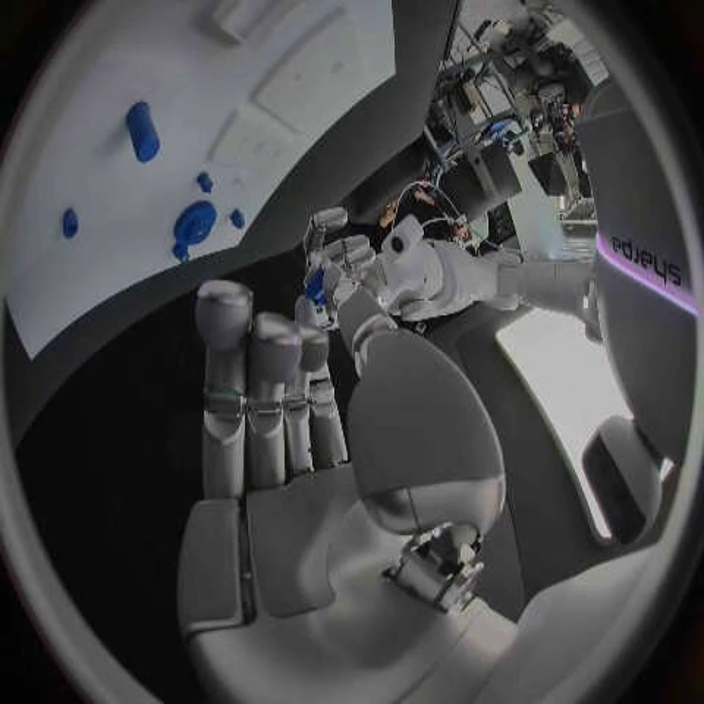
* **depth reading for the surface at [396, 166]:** 113.9 cm.
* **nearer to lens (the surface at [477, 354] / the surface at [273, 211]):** The surface at [273, 211].
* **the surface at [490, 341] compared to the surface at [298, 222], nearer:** The surface at [298, 222].
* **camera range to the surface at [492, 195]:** 85.5 cm.
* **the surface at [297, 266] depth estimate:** 135.8 cm.
